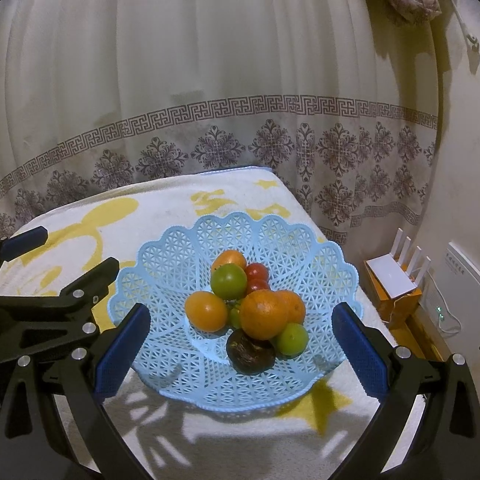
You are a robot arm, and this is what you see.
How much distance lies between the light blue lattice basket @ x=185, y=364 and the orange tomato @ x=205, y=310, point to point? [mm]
approx 50 mm
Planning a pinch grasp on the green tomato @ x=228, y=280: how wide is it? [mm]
I'd estimate 33 mm.
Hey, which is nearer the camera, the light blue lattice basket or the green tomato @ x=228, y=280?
The light blue lattice basket.
